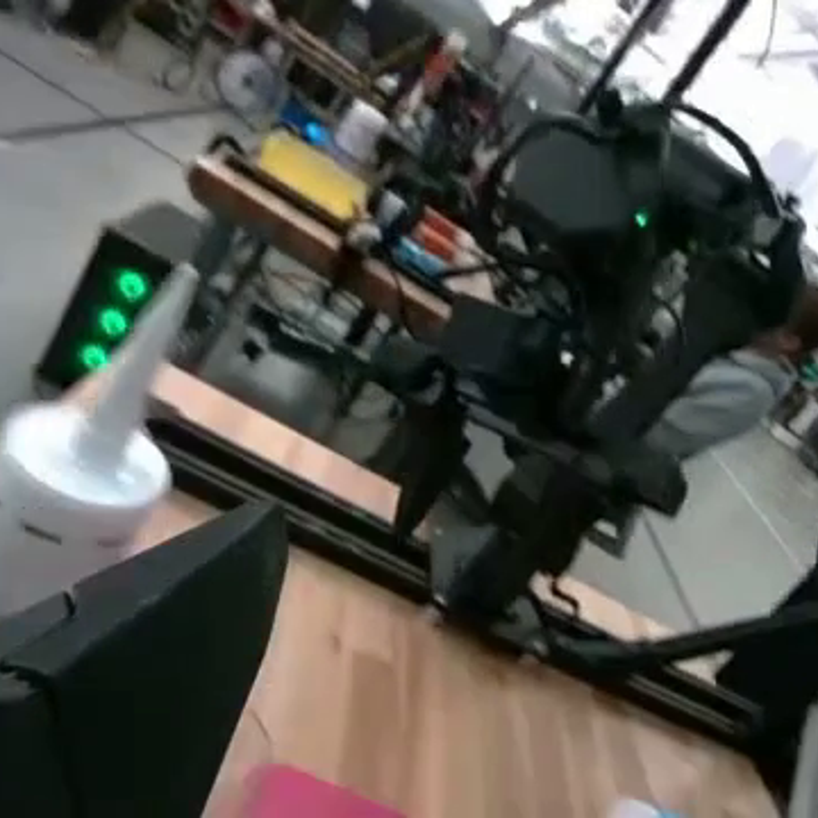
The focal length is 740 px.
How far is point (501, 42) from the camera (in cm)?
478.5
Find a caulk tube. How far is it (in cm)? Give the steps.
Location: (71, 489)
Opposite edges: (26, 406), (161, 495)
Span in the image = √((161 − 26)² + (495 − 406)²) = 162 px
Actual span ≈ 5.0 cm
Depth = focal length × actual span / span in the image = 740 × 5.0 / 162 = 22.8 cm
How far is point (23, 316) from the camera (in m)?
2.11
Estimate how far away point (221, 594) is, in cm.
8.5
